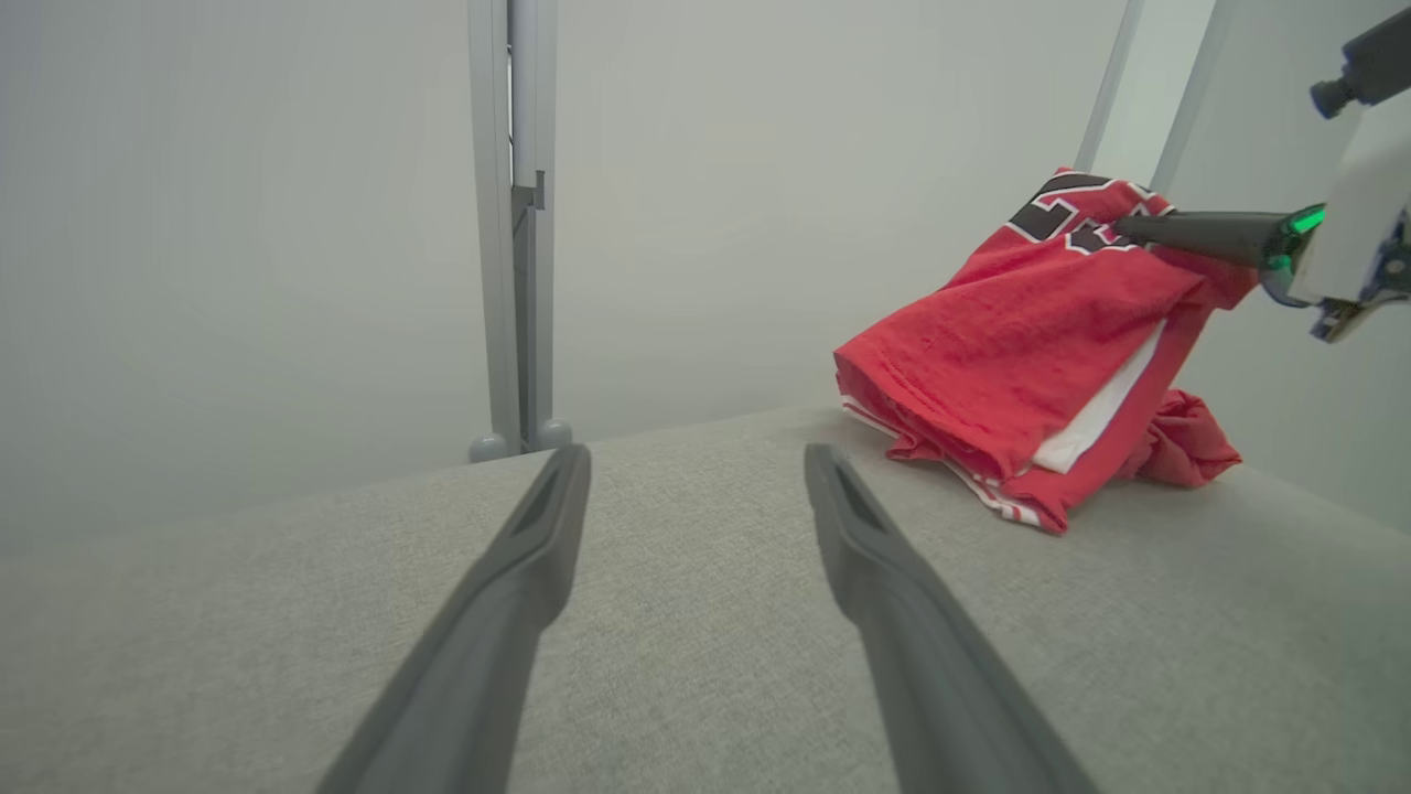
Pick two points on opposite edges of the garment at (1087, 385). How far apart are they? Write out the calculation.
Actual size ≈ 19.1 cm
Opposite edges: (977, 250), (1165, 482)
Size in the image = sqrt((1165 - 977)^2 + (482 - 250)^2) = 299 px
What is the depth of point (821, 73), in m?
0.617
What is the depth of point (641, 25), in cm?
49.2
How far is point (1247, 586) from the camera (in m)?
0.264
